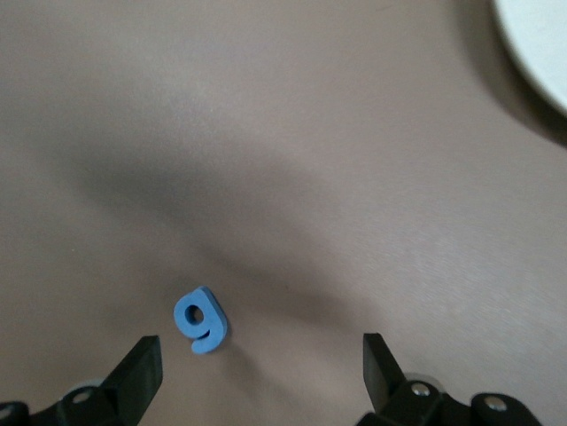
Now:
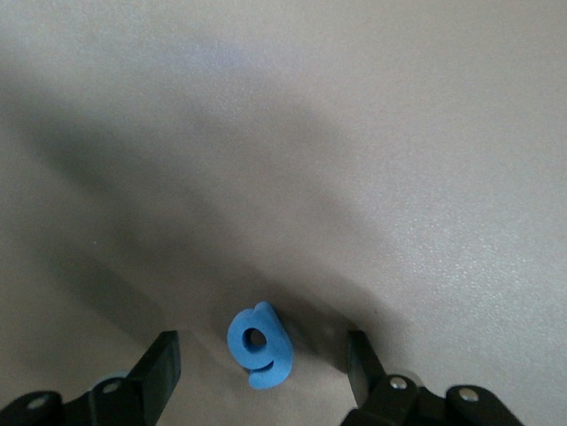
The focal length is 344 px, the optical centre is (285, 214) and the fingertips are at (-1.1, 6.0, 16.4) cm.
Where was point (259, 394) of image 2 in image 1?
[200, 357]
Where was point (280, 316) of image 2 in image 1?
[215, 294]
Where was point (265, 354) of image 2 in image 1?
[202, 325]
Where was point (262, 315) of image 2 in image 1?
[200, 295]
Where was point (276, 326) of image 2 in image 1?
[211, 302]
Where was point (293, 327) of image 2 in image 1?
[228, 302]
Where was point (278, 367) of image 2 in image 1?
[213, 334]
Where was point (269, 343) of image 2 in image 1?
[205, 316]
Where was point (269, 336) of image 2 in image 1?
[205, 310]
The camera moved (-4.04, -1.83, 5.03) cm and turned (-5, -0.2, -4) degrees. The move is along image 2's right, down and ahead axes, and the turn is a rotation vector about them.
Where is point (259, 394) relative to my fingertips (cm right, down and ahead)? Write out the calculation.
Same point in image 1: (200, 357)
Lens distortion: small
Without the rotation = (200, 357) rotated by (5, 0.2, 4) degrees = (195, 317)
Shift in y = 317 - 394 = -77 px
Pixels from centre = 317 - 214 = 103 px
Depth = (focal length * move down - pixels from centre * move ahead) / shift = (344 * (-1.83) - 103 * 5.03) / (-77) = (-629.52 - 518.09) / (-77) = -1147.61 / (-77) = 14.9 cm
Right of the camera = (x - centre x) * depth / focal length = (259 - 285) * 14.9 / 344 = -1.1 cm
Down from the camera = (y - centre y) * depth / focal length = (394 - 214) * 14.9 / 344 = 7.8 cm
Offset = (right, down, depth) - fingertips = (-1.1, 7.8, 14.9) - (-1.1, 6.0, 16.4) = (0.0, 1.8, -1.5) cm
Would the fingertips close on that exact spot? maybe
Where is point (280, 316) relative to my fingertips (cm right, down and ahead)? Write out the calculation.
Same point in image 1: (215, 294)
Lens distortion: small
Without the rotation = (215, 294) rotated by (5, 0.2, 4) degrees = (213, 258)
Shift in x = 213 - 280 = -67 px
Pixels from centre = 213 - 285 = -72 px
Depth = (focal length * move right - pixels from centre * move ahead) / shift = (344 * (-4.04) - (-72) * 5.03) / (-67) = (-1389.76 - (-362.16)) / (-67) = -1027.6 / (-67) = 15.3 cm
Right of the camera = (x - centre x) * depth / focal length = (280 - 285) * 15.3 / 344 = -0.2 cm
Down from the camera = (y - centre y) * depth / focal length = (316 - 214) * 15.3 / 344 = 4.5 cm
Offset = (right, down, depth) - fingertips = (-0.2, 4.5, 15.3) - (-1.1, 6.0, 16.4) = (0.9, -1.5, -1.1) cm
Would the fingertips close on that exact spot? maybe
